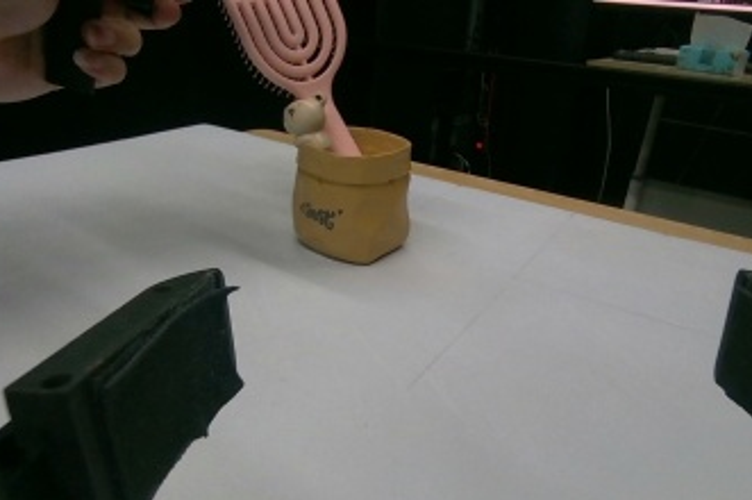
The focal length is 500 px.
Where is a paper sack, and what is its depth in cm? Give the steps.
Position in the image: (353, 198)
Opposite edges: (294, 196), (407, 196)
Span in the image = 407 - 294 = 113 px
Actual span ~ 7.7 cm
Depth = focal length * actual span / span in the image = 500 * 7.7 / 113 = 34.1 cm
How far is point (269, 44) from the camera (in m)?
0.313
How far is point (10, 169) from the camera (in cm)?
46.7
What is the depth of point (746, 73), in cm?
116.6
